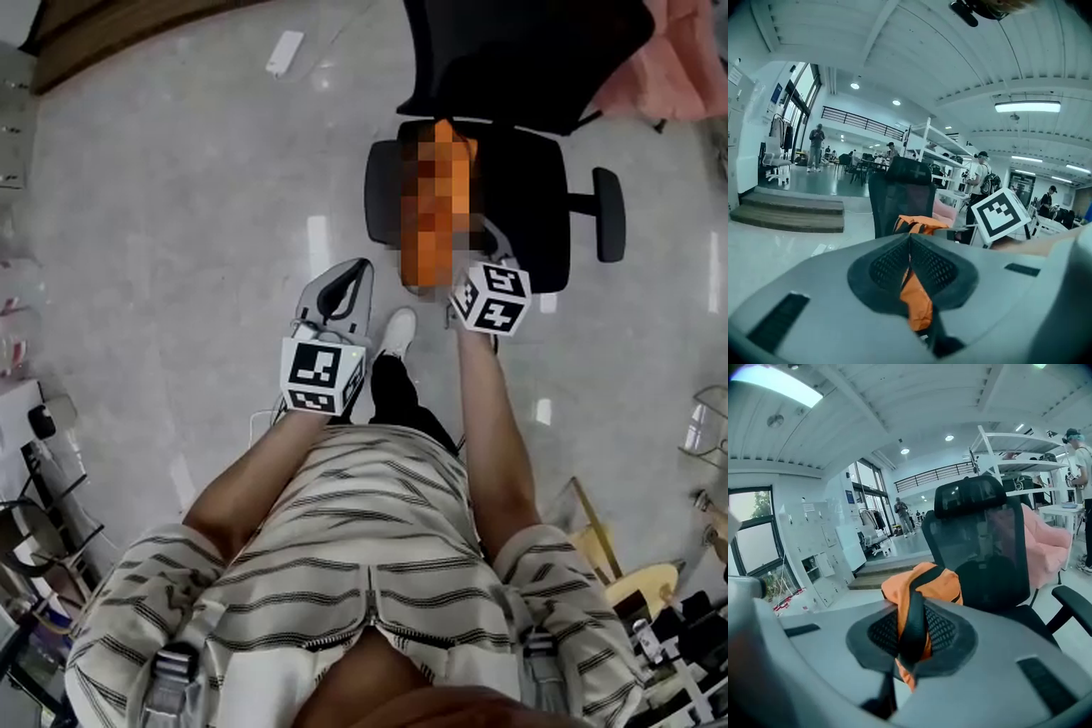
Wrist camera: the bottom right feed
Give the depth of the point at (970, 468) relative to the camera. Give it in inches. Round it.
195in from the camera.
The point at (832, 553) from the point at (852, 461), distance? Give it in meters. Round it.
It comes to 2.00m.
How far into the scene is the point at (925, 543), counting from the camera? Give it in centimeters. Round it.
Its depth is about 275cm.
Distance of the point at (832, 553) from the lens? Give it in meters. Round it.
I'd say 1.83m.
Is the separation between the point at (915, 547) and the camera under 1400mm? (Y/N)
N
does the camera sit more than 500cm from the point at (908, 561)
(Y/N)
N
